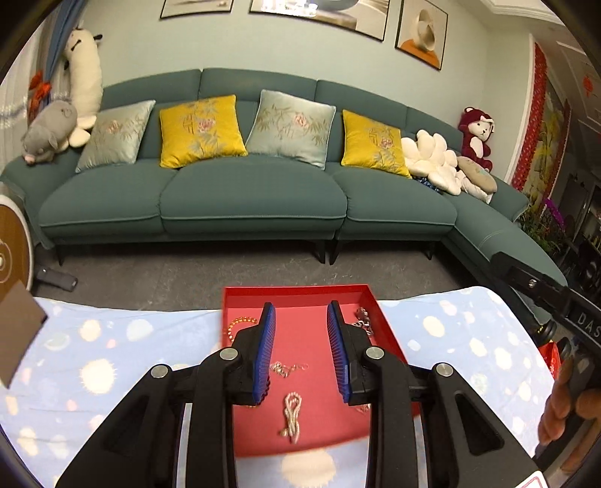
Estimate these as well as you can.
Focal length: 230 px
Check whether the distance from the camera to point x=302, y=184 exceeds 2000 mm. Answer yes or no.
no
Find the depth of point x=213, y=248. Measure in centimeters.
roughly 107.7 cm
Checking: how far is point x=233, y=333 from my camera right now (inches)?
roughly 12.6 in
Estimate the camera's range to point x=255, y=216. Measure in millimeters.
roughly 789 mm
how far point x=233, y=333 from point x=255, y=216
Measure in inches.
roughly 20.9 in
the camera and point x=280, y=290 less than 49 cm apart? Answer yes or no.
yes
